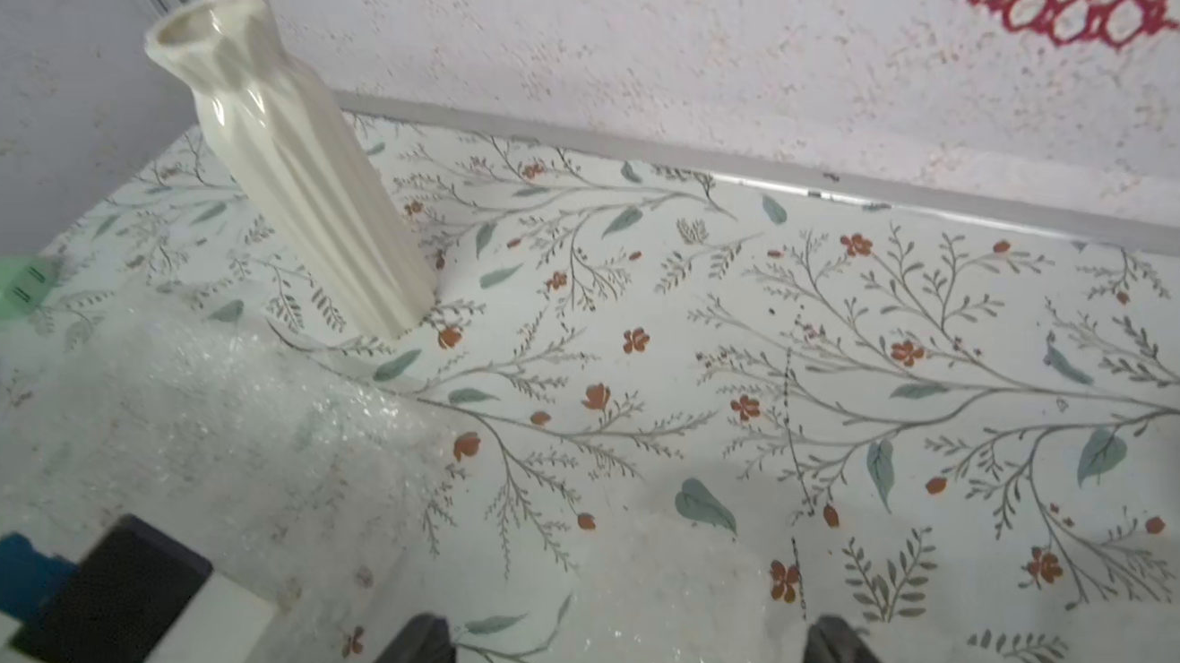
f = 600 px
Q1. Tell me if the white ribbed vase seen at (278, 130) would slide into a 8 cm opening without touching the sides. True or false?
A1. True

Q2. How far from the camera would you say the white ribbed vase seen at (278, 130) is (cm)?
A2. 27.3 cm

